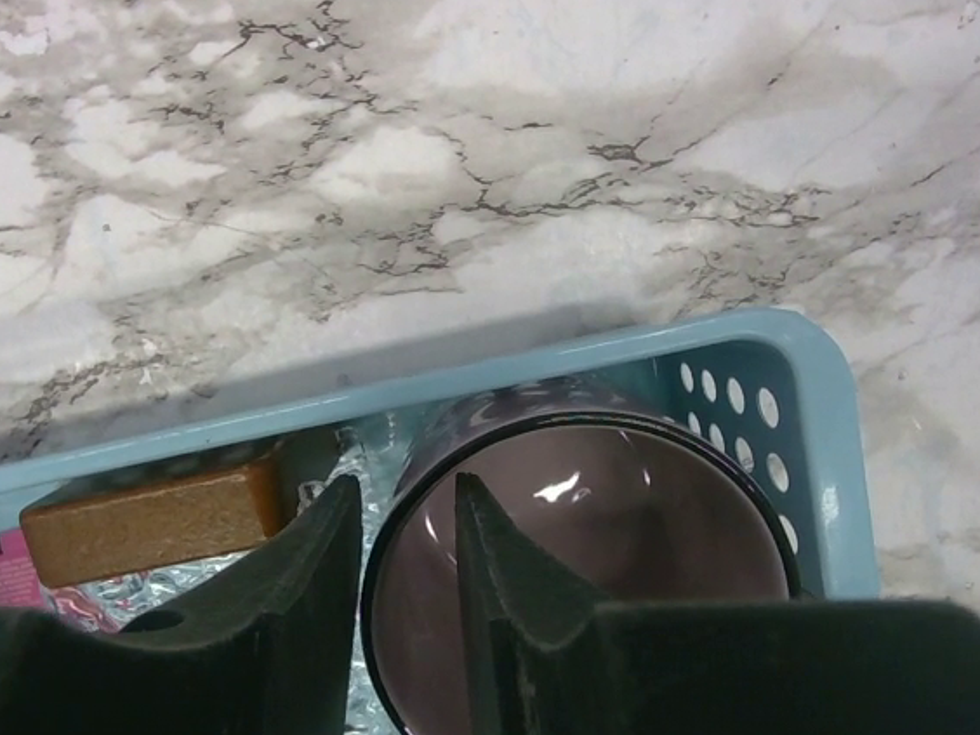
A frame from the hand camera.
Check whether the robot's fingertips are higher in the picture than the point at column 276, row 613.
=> Yes.
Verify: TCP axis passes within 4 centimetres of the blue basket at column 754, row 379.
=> No.
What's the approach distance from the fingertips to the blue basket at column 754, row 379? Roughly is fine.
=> Roughly 2 centimetres ahead of the tips.
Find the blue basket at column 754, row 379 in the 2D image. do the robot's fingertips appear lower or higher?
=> In the 2D image, the robot's fingertips appear lower than the blue basket at column 754, row 379.
